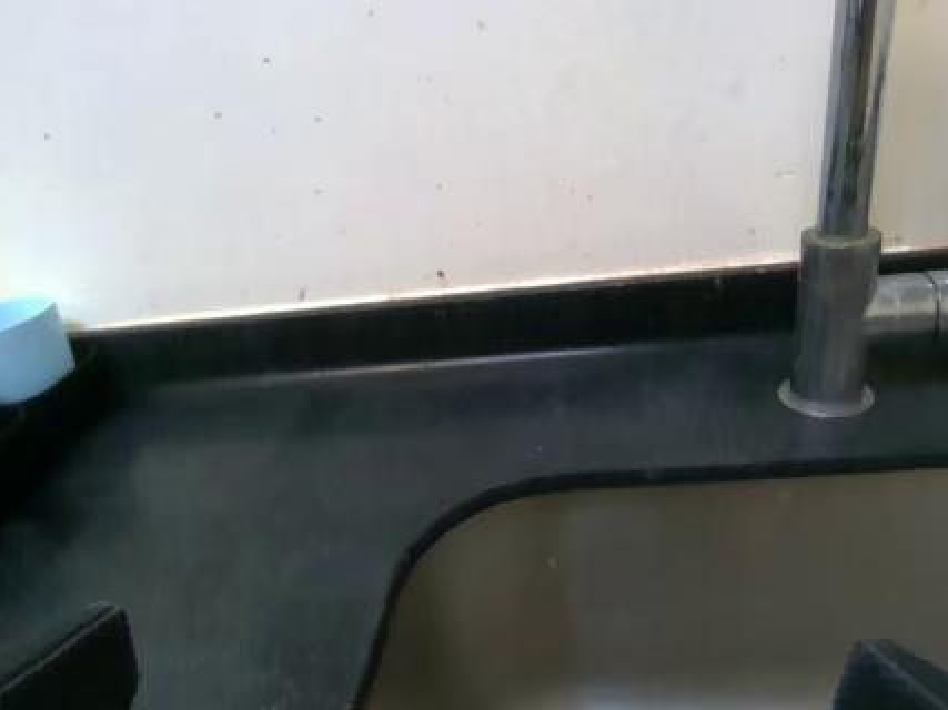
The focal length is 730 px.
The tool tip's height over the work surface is 6.1 inches.
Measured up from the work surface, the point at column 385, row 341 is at 0.9 inches.
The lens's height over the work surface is 9.2 inches.
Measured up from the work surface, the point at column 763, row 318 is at 0.6 inches.
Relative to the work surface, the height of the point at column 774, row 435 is 0.0 inches.
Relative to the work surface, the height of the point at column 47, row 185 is 6.0 inches.
